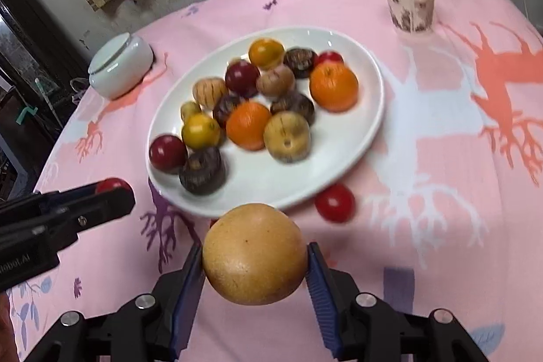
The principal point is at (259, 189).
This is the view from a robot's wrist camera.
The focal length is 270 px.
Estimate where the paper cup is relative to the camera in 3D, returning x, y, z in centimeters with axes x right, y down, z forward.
(17.6, -19.1, 23.2)
